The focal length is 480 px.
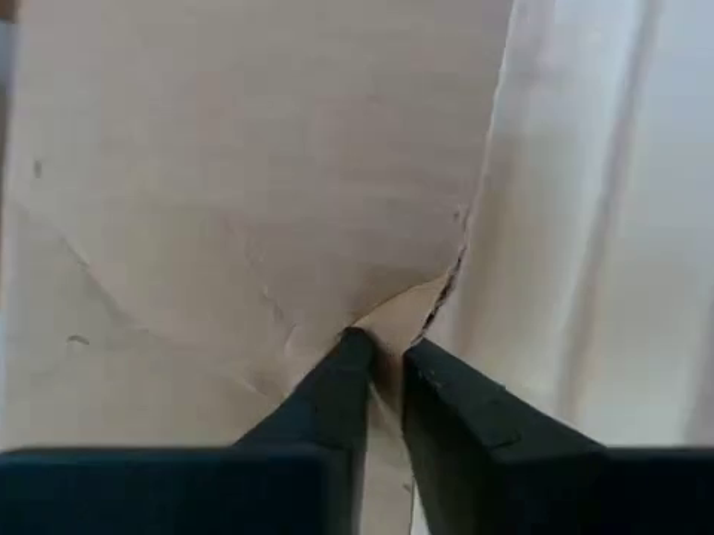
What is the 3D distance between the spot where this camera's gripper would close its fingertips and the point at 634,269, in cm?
12.1

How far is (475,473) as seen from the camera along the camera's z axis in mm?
62

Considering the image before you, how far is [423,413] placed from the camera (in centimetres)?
8.3

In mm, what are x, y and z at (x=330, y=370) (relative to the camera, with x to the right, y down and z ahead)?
(-4, 17, 81)

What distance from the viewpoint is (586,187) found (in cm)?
18.5

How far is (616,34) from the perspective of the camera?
17.9 centimetres

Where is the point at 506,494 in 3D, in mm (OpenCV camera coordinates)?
(16, 25, 53)

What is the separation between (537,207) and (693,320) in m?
0.068

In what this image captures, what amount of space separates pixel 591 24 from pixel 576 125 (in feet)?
0.122

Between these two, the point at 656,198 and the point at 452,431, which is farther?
the point at 656,198

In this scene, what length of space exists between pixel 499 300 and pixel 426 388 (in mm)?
126

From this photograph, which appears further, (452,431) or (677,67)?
(677,67)

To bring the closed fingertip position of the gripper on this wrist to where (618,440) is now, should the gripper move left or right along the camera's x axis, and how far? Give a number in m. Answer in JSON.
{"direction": "right", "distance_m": 0.093}

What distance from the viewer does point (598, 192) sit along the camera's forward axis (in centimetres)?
18.4

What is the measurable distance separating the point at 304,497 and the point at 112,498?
0.55 inches

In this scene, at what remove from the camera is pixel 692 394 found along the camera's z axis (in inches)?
6.93

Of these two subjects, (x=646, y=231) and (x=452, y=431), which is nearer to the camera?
(x=452, y=431)

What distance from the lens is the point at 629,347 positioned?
182 mm

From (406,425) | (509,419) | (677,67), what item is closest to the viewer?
(509,419)

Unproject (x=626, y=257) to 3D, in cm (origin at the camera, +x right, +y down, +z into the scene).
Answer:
(10.0, -0.4, 18.1)

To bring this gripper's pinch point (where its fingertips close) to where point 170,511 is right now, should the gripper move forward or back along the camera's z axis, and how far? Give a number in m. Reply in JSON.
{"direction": "back", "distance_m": 0.075}

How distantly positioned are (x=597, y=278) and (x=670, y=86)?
0.073 metres

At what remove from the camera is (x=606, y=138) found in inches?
7.16

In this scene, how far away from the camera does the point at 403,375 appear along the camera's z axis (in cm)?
9.3

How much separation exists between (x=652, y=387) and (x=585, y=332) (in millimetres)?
30

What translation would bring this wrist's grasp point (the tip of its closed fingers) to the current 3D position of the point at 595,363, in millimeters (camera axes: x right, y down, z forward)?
(85, 17, 77)

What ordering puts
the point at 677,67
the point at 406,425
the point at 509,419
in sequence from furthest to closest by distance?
the point at 677,67 > the point at 406,425 > the point at 509,419
